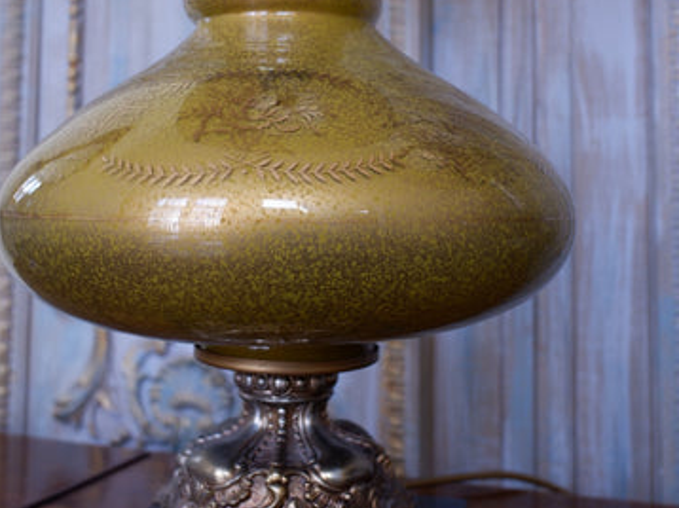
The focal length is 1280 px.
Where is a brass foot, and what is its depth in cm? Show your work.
Position in the image: (285, 482)
Endpoints: (171, 482), (403, 488)
Apparent size = sqrt((403 - 171)**2 + (488 - 482)**2) = 232 px
Real size ~ 12.7 cm
Depth = focal length * real size / apparent size = 1280 * 12.7 / 232 = 70.1 cm
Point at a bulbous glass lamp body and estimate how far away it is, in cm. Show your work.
Position in the image: (281, 175)
Endpoints: (8, 181), (554, 175)
Apparent size = sqrt((554 - 8)**2 + (181 - 175)**2) = 546 px
Real size ~ 26.4 cm
Depth = focal length * real size / apparent size = 1280 * 26.4 / 546 = 61.9 cm
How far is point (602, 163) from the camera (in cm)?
102.0
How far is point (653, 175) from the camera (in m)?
1.008
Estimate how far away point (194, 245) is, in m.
0.595
